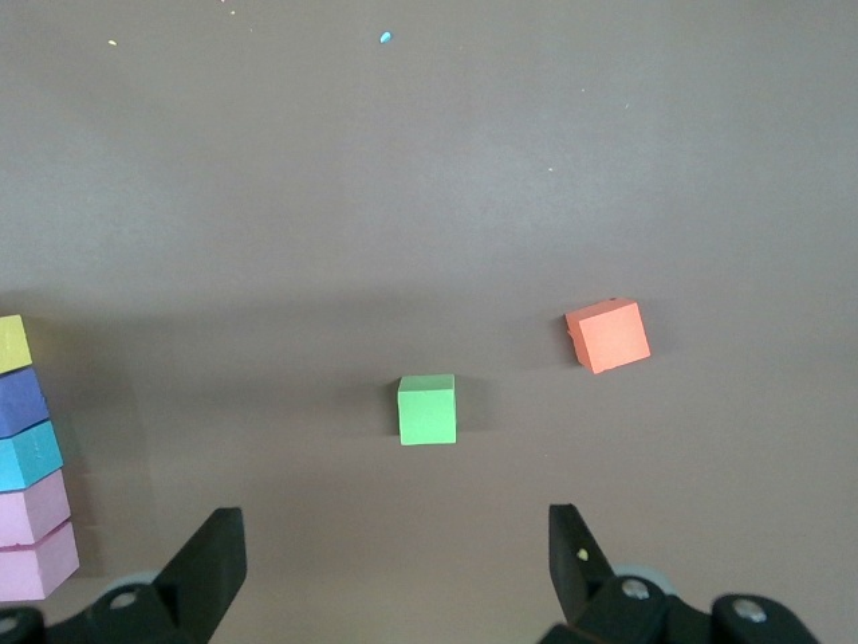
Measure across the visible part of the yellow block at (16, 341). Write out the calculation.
Actual span: about 6.0 cm
Opposite edges: (16, 315), (16, 368)
Span in the image = 368 - 315 = 53 px
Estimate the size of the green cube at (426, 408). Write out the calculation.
Actual span: about 7.3 cm
Opposite edges: (425, 376), (428, 443)
Span in the image = sqrt((428 - 425)^2 + (443 - 376)^2) = 67 px
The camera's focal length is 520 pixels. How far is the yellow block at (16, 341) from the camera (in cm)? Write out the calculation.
Depth = focal length * actual span / span in the image = 520 * 6.0 / 53 = 58.9 cm
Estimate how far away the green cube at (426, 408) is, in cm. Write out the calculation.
Depth = focal length * actual span / span in the image = 520 * 7.3 / 67 = 56.7 cm
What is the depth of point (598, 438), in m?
0.609
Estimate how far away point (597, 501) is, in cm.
62.2
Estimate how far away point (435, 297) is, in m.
0.585
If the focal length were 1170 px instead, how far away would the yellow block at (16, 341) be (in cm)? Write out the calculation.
Depth = focal length * actual span / span in the image = 1170 * 6.0 / 53 = 132.5 cm
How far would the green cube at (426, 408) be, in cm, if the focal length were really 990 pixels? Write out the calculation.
Depth = focal length * actual span / span in the image = 990 * 7.3 / 67 = 107.9 cm
